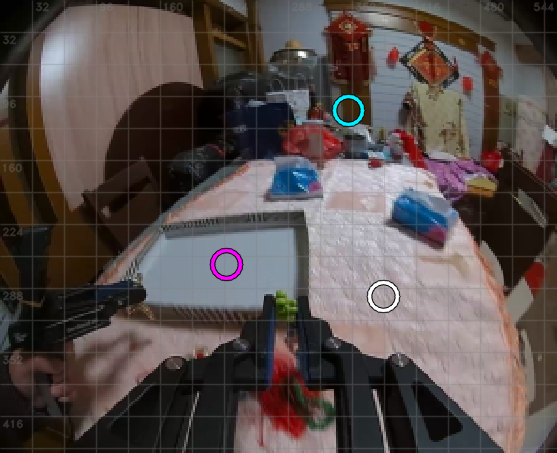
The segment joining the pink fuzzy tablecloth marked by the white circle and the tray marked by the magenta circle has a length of 25.7 centimeters.
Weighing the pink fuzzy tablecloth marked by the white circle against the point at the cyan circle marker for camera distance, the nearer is the pink fuzzy tablecloth marked by the white circle.
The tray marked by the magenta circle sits 36.3 centimeters from the camera.
